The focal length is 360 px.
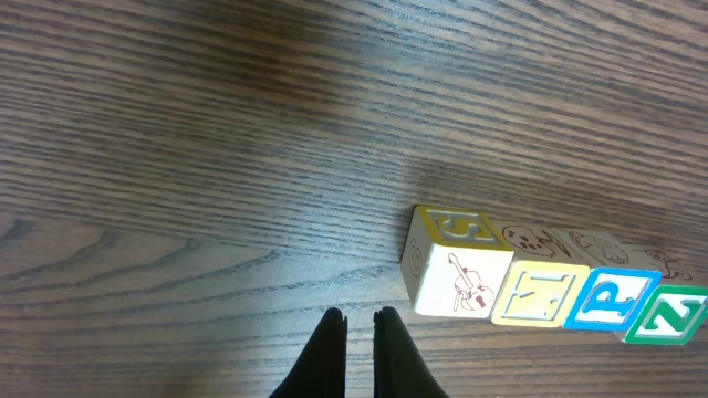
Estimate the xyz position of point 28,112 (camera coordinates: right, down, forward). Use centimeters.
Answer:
(-10.9, -2.9, 11.8)

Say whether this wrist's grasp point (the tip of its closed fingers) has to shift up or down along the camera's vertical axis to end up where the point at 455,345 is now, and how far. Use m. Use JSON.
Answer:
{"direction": "down", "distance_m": 0.041}

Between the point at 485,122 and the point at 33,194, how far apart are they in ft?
0.552

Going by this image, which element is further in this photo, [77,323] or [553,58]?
[77,323]

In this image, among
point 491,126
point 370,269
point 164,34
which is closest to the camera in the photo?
point 164,34

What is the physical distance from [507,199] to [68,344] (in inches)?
8.09

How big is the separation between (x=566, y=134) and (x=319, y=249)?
0.108 m

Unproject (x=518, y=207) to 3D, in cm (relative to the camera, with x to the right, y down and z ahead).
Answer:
(6.8, 0.3, 15.0)

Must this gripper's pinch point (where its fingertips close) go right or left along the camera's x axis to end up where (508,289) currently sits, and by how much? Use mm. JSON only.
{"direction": "right", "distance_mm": 56}

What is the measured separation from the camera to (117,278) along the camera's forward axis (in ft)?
0.490

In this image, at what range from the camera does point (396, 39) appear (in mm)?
118

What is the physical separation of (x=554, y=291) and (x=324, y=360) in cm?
10.2

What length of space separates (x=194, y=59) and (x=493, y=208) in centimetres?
12.5

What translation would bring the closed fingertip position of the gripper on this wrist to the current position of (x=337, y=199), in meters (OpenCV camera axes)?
(-0.006, -0.034, 0.046)

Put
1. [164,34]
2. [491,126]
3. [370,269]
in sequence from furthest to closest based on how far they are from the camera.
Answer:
1. [370,269]
2. [491,126]
3. [164,34]

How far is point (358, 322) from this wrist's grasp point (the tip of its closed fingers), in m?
0.079

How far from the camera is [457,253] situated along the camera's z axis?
0.396 feet

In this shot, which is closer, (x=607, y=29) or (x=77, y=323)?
(x=607, y=29)

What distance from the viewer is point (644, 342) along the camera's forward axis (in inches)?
5.81

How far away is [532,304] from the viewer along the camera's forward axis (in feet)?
0.438

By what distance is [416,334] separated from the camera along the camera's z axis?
177mm

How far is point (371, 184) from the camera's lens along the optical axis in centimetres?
14.0

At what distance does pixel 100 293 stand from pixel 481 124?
0.171 metres

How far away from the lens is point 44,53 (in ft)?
0.365

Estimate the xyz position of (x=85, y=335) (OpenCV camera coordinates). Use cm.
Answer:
(-12.2, 6.2, 16.1)

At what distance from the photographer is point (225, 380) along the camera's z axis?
7.13 inches
